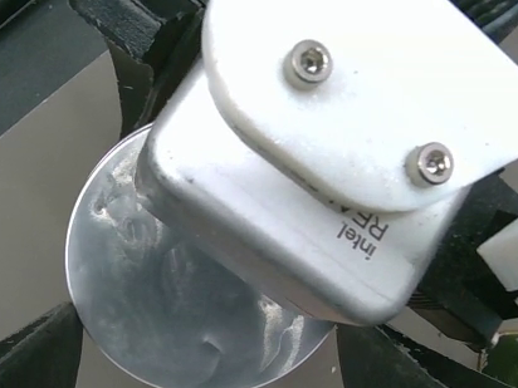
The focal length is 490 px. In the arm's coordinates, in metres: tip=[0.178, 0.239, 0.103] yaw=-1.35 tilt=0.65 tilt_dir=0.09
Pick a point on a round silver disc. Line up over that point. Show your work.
Round silver disc: at (174, 318)
Going straight down, the gripper lands at: (210, 319)
Gap right in the image ≈ -0.011 m
Gap up in the image ≈ 0.002 m
Image right, in the arm's axes = (cos(yaw), sin(yaw)) = (cos(-1.35), sin(-1.35)) = (0.219, -0.976)
Image up, in the arm's axes = (-sin(yaw), cos(yaw)) = (0.976, 0.219)
Move = gap right × image right + gap up × image up = -0.011 × (0.219, -0.976) + 0.002 × (0.976, 0.219) = (0.000, 0.011) m
New position = tip + move = (0.178, 0.239) + (0.000, 0.011) = (0.178, 0.250) m
Distance to move = √(0.000² + 0.011²) = 0.011 m
Lined up before moving (within 0.02 m)? 0.011 < 0.02, so yes
